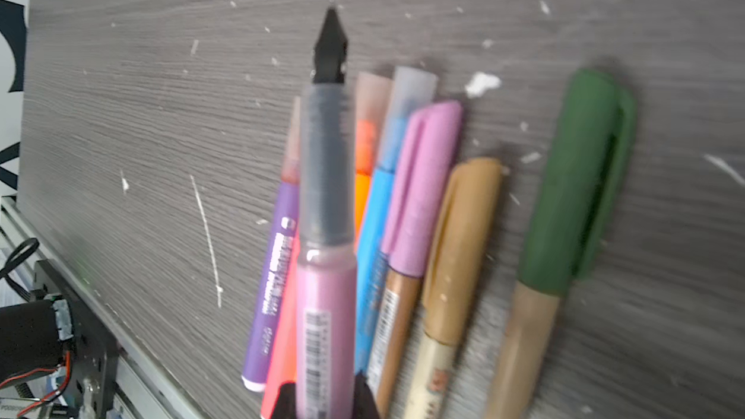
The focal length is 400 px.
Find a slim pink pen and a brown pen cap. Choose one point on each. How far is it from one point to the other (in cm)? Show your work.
Slim pink pen: pixel (326, 263), depth ≈ 6.9 cm
Brown pen cap: pixel (464, 221), depth ≈ 12.6 cm
Offset in the image plane ≈ 4.4 cm
Depth offset = 12.6 − 6.9 = 5.7 cm
Distance = √(offset in the image plane² + depth offset²) = √(4.4² + 5.7²) = 7.2 cm
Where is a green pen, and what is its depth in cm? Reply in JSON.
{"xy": [591, 149], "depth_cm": 10.6}
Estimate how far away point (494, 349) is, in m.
0.131
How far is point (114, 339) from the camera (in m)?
0.318
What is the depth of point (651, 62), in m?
0.106
